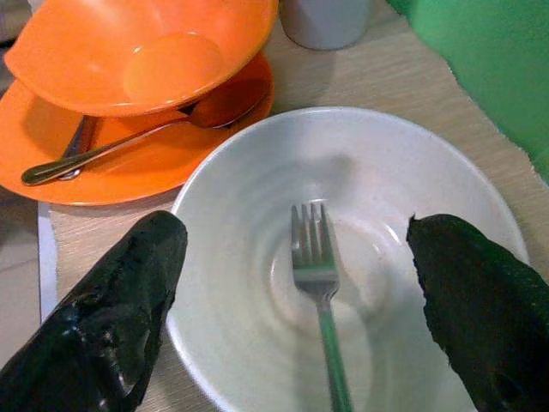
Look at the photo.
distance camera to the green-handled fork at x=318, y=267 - 8 inches
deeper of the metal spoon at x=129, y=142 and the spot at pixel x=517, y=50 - The metal spoon at x=129, y=142
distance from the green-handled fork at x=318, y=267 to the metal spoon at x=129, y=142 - 6 inches
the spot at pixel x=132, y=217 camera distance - 9 inches
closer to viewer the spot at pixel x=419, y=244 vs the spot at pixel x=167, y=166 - The spot at pixel x=419, y=244
